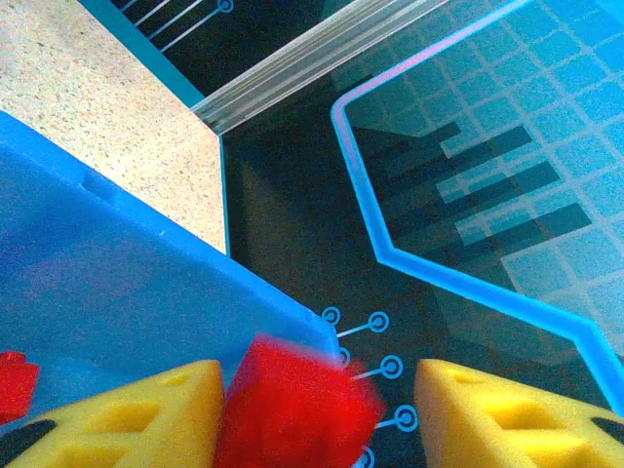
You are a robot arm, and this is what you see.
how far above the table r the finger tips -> about 15.8 centimetres
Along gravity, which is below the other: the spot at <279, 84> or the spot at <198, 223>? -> the spot at <198, 223>
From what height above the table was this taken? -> about 19.8 centimetres
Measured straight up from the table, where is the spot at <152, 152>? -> about 0.0 centimetres
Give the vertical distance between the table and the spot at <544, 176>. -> about 28.7 centimetres
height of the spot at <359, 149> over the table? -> about 15.7 centimetres
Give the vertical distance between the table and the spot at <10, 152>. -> about 11.2 centimetres
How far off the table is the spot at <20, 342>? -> about 1.8 centimetres
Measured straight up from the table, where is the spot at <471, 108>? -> about 26.9 centimetres
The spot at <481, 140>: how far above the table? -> about 26.2 centimetres
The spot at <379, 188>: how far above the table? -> about 16.2 centimetres
